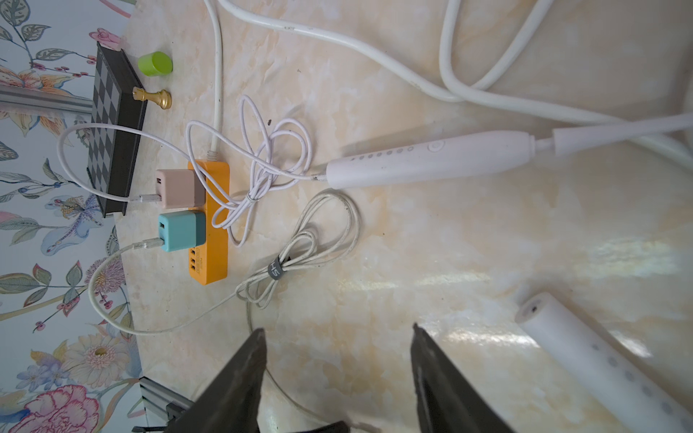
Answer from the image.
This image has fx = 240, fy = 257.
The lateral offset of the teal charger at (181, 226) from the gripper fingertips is 18.7 centimeters to the left.
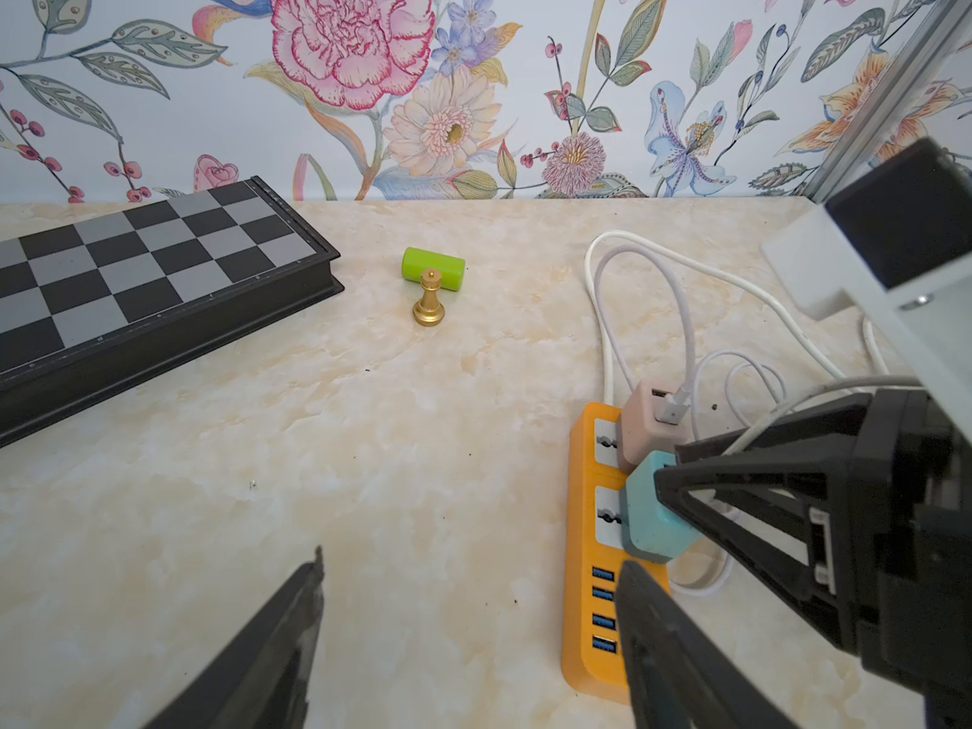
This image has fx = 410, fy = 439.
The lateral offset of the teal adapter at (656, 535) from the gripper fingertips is 9.4 centimeters to the right.
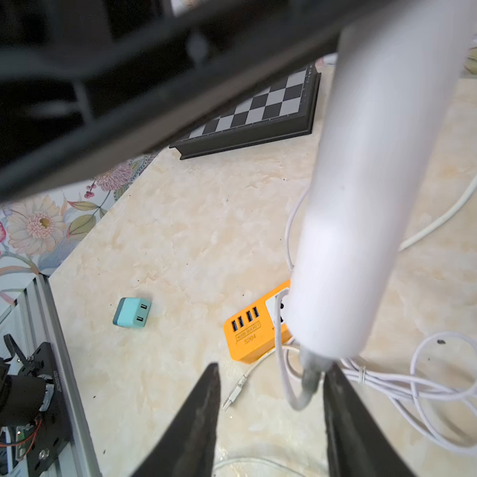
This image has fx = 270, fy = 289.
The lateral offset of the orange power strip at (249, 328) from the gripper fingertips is 2.8 centimeters to the left.
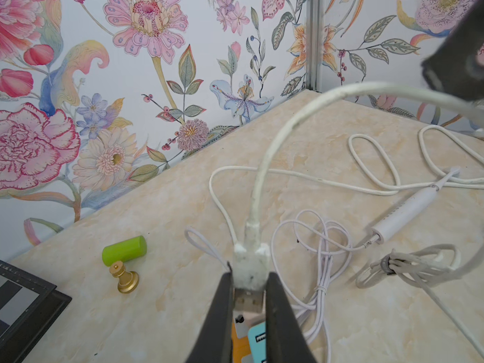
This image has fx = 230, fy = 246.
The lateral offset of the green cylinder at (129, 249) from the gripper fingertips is 19.0 centimeters to the left.
